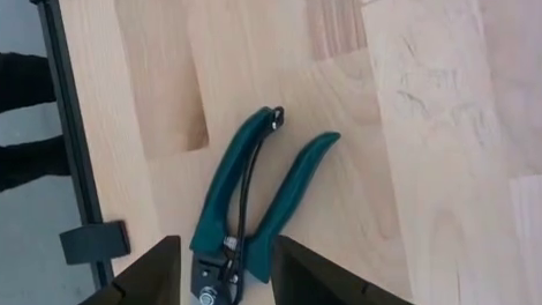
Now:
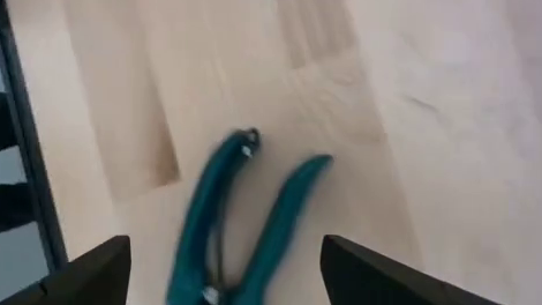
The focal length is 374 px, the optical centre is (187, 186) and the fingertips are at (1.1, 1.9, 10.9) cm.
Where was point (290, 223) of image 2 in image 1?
[301, 184]
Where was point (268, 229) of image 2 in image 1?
[284, 188]
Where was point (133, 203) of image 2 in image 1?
[165, 162]
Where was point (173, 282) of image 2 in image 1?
[198, 231]
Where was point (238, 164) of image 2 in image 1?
[264, 135]
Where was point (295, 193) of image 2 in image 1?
[307, 161]
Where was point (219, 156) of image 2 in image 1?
[247, 129]
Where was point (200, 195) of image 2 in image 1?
[227, 162]
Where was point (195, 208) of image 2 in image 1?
[222, 172]
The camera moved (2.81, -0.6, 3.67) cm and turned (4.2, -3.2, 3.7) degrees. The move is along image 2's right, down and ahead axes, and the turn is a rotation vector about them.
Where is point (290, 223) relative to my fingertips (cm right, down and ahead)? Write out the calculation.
Match in image 1: (301, 184)
Lens distortion: small
With the camera's turn undone = (301, 184) rotated by (-4.2, 3.2, -3.7) degrees = (325, 203)
Parallax in x = 325 − 290 = 35 px
Pixels from centre = 325 − 187 = 138 px
Depth = (focal length × move right − pixels from centre × move ahead) / parallax = (374 × 2.81 − 138 × 3.67) / 35 = (1050.94 − 506.46) / 35 = 544.48 / 35 = 15.6 cm
Right of the camera = (x − centre x) × depth / focal length = (290 − 187) × 15.6 / 374 = 4.3 cm
Down from the camera = (y − centre y) × depth / focal length = (223 − 186) × 15.6 / 374 = 1.5 cm
From the fingertips = (right, down, depth) − fingertips = (4.3, 1.5, 15.6) − (1.1, 1.9, 10.9) = (3.2, -0.4, 4.7) cm
Would closing now pinch that exact spot? no
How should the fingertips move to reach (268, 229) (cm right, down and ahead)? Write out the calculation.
Match in image 1: (284, 188)
Lens distortion: small
With the camera's turn undone = (284, 188) rotated by (-4.2, 3.2, -3.7) degrees = (308, 209)
Parallax in x = 308 − 268 = 40 px
Pixels from centre = 308 − 187 = 121 px
Depth = (focal length × move right − pixels from centre × move ahead) / parallax = (374 × 2.81 − 121 × 3.67) / 40 = (1050.94 − 444.07) / 40 = 606.87 / 40 = 15.2 cm
Right of the camera = (x − centre x) × depth / focal length = (268 − 187) × 15.2 / 374 = 3.3 cm
Down from the camera = (y − centre y) × depth / focal length = (229 − 186) × 15.2 / 374 = 1.7 cm
From the fingertips = (right, down, depth) − fingertips = (3.3, 1.7, 15.2) − (1.1, 1.9, 10.9) = (2.2, -0.2, 4.3) cm
Would closing now pinch that exact spot? no
